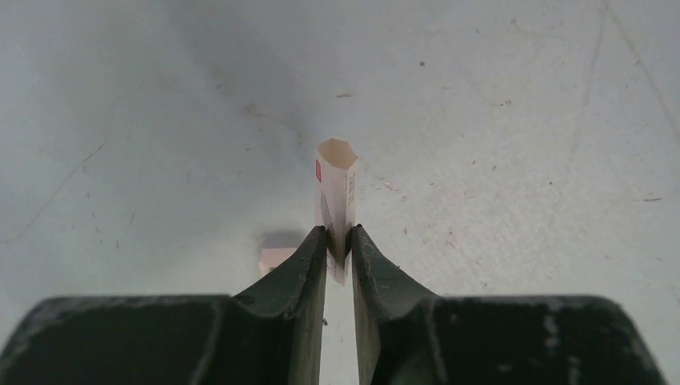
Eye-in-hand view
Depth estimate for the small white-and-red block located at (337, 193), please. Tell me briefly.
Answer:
Estimated at 13.5 centimetres.
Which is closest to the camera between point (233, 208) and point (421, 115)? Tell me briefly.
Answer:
Point (421, 115) is closer to the camera.
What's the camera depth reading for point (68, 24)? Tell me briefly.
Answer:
I'd say 21.3 centimetres.
